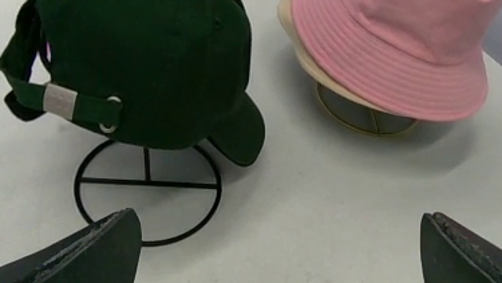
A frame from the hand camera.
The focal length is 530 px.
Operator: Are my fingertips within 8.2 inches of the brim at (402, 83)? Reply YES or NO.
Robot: NO
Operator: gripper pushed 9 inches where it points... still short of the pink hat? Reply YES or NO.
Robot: YES
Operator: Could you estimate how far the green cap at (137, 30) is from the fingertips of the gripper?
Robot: 9.1 inches
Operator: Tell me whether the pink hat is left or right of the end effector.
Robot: right
